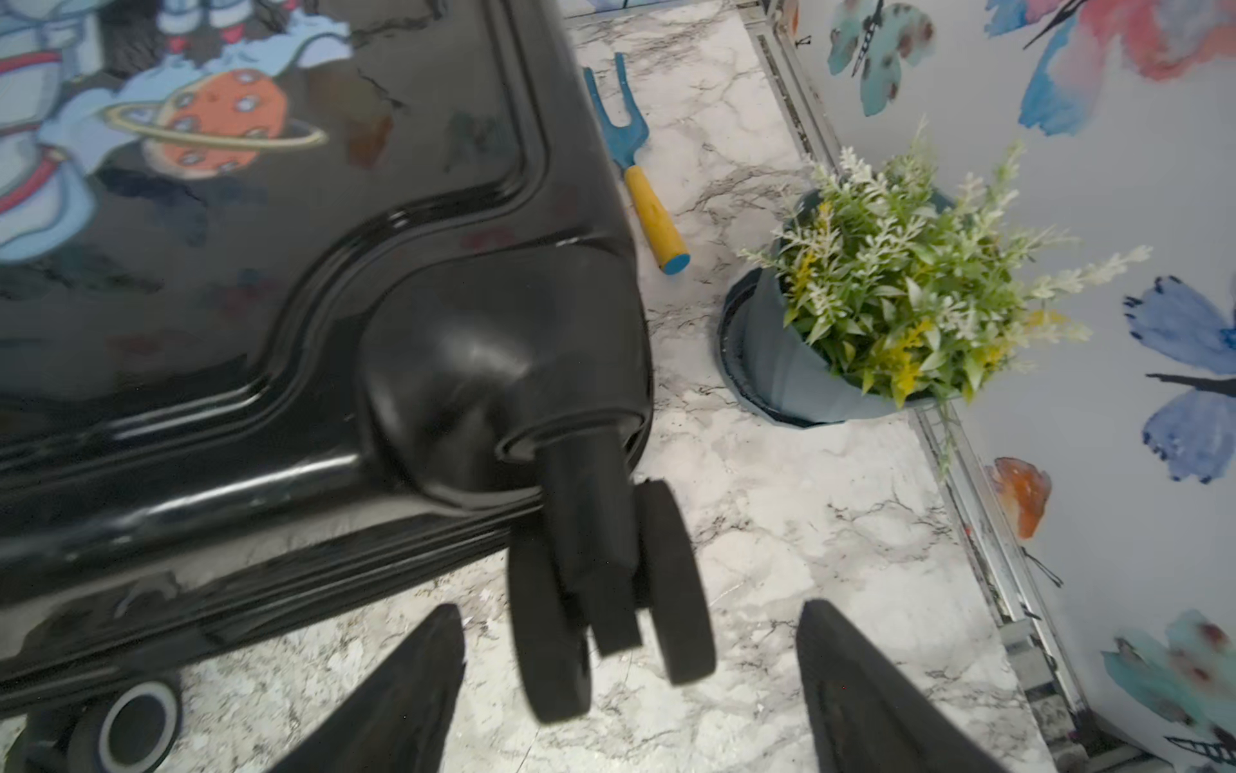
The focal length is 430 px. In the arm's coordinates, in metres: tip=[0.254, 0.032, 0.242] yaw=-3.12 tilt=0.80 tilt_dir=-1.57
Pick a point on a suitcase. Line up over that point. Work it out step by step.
Suitcase: at (328, 361)
Going straight down, the gripper lands at: (620, 619)
Error right in the picture ≈ -0.073 m
Error up in the picture ≈ 0.056 m
Picture right, in the arm's axes = (cos(yaw), sin(yaw)) = (cos(-3.12), sin(-3.12)) = (-1.000, -0.022)
Picture up, in the arm's axes = (-sin(yaw), cos(yaw)) = (0.022, -1.000)
Move = error right × picture right + error up × picture up = -0.073 × (-1.000, -0.022) + 0.056 × (0.022, -1.000) = (0.074, -0.054) m
New position = tip + move = (0.254, 0.032) + (0.074, -0.054) = (0.328, -0.022) m
Distance to move = √(0.074² + (-0.054)²) = 0.092 m
Lined up to begin with (within 0.02 m)? 0.092 ≥ 0.02, so no
